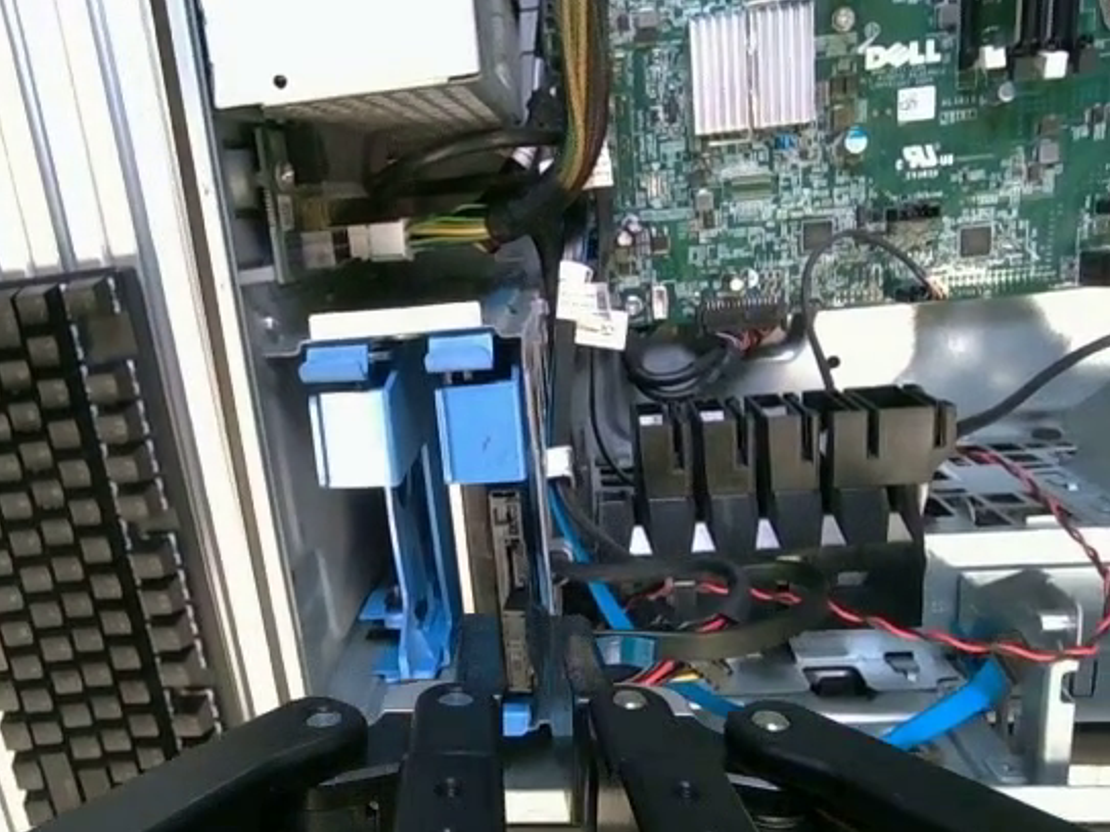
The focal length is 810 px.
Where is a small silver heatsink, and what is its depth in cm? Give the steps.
Location: (755, 52)
Edges: (690, 70), (815, 66)
Size in the image = sqrt((815 - 690)^2 + (70 - 66)^2) = 125 px
Actual size: about 4.4 cm
Distance = focal length * actual size / size in the image = 810 * 4.4 / 125 = 28.5 cm
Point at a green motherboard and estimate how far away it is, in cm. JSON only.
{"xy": [945, 123], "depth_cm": 30.0}
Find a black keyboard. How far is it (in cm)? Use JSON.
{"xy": [50, 467], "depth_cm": 37.5}
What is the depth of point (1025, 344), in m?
0.327
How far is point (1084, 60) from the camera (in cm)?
28.9
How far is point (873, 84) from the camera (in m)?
0.300
